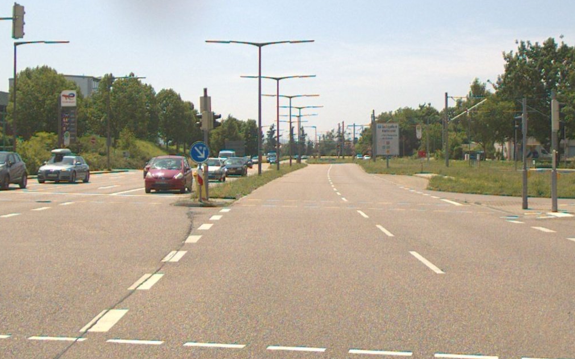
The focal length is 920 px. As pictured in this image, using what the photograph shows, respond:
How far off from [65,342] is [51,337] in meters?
0.27

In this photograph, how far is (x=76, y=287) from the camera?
1094cm

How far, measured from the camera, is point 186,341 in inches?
306

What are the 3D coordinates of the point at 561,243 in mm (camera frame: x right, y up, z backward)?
(5088, -1146, -16922)

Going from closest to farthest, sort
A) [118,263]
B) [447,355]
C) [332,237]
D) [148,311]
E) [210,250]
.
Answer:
[447,355] → [148,311] → [118,263] → [210,250] → [332,237]

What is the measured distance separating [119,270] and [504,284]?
5.14 m

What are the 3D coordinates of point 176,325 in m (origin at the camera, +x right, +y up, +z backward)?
(-1.02, -1.27, -8.48)

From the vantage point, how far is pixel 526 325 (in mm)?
8521

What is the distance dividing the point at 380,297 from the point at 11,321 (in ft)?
12.8

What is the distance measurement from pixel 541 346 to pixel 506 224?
1436cm

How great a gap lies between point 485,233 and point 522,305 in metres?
9.67

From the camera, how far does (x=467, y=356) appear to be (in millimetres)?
7196

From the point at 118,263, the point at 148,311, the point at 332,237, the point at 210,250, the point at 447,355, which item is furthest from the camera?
the point at 332,237

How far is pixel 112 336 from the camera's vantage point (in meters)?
8.00

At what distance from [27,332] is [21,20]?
26.8 meters

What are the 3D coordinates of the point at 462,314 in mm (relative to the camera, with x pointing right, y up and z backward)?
(1753, -1285, -9176)

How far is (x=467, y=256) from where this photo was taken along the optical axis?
14.6 metres

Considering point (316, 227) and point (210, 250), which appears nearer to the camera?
point (210, 250)

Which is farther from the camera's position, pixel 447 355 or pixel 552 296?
pixel 552 296

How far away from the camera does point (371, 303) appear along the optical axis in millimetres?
9718

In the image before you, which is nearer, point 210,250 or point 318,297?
point 318,297

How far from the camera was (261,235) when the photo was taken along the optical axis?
18.3 metres

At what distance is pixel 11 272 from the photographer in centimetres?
1227
